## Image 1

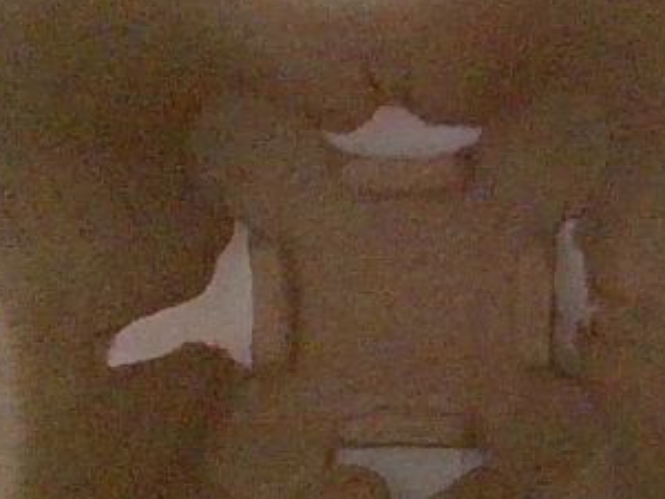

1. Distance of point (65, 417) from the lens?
9.9 centimeters
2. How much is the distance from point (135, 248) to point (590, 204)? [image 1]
6.1 centimeters
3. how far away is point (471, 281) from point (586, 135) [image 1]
2.6 centimeters
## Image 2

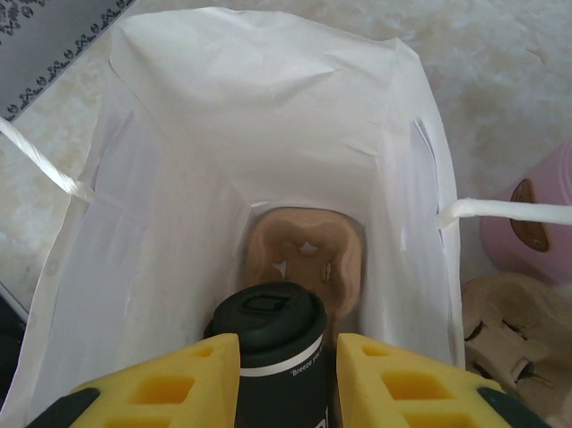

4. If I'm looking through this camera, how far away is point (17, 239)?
42.0 centimeters
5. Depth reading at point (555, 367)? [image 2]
26.3 centimeters
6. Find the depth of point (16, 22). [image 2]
48.0 centimeters
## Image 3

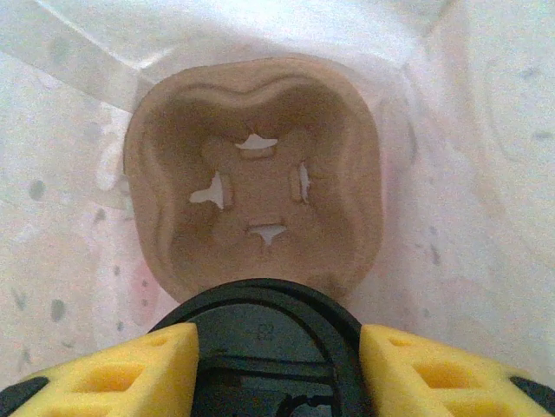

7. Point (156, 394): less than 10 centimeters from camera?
yes
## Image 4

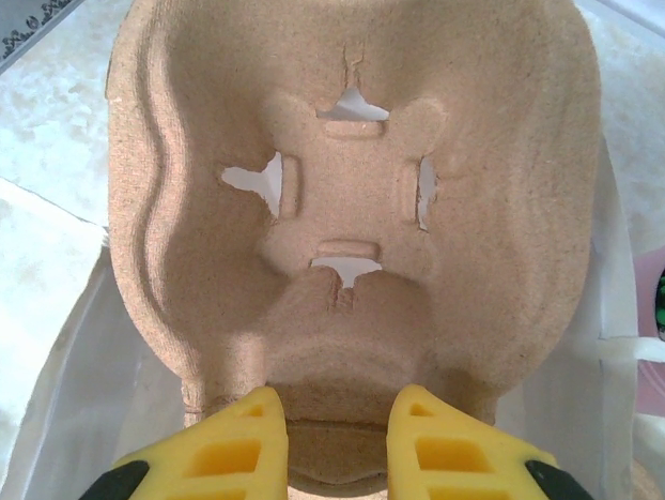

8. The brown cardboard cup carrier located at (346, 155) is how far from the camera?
12.1 centimeters
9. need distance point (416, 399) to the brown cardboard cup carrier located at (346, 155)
7.0 centimeters
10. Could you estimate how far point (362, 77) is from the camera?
11.0 centimeters
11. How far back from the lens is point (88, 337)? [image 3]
20.2 centimeters
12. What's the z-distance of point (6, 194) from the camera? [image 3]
20.0 centimeters
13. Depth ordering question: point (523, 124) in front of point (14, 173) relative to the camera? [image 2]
yes
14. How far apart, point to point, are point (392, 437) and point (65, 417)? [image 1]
4.9 centimeters
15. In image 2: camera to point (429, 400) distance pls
6.0 centimeters
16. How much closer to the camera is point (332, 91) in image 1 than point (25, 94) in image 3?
8.3 centimeters
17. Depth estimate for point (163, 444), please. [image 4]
6.9 centimeters
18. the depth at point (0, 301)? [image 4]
37.0 centimeters
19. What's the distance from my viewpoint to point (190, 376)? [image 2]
6.9 centimeters
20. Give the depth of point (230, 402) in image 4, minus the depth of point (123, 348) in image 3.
2.2 centimeters
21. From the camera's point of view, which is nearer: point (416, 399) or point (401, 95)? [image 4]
point (416, 399)
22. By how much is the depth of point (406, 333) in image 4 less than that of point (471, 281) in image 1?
2.3 centimeters
